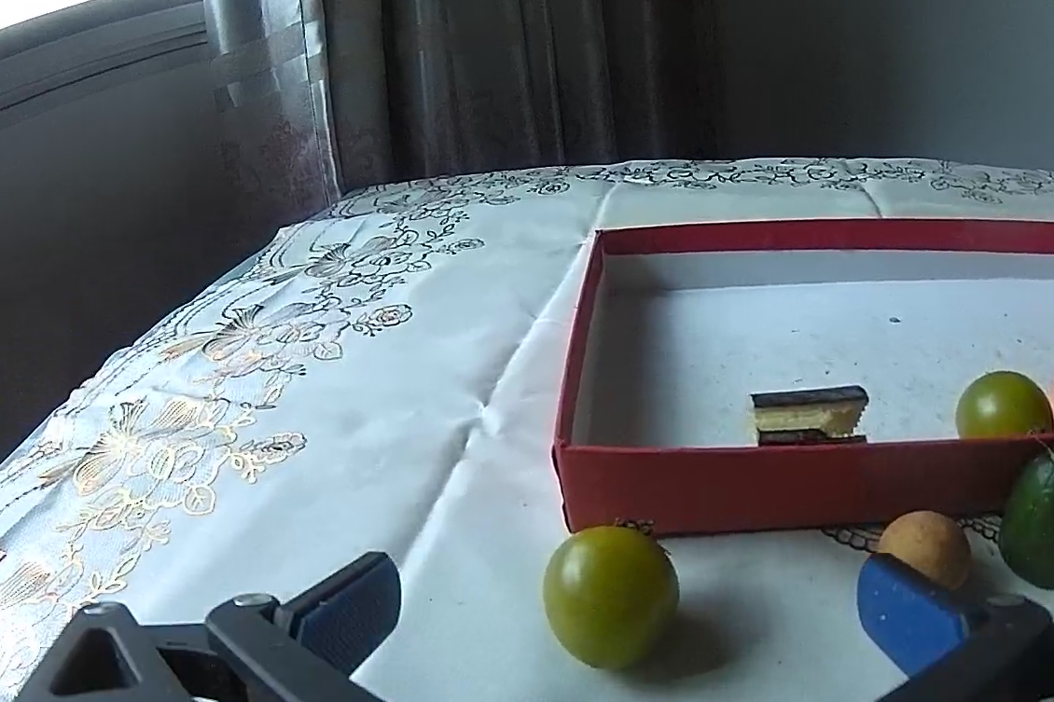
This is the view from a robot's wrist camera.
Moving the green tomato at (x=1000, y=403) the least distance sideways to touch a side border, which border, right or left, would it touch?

right

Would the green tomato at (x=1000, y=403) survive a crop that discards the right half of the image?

no

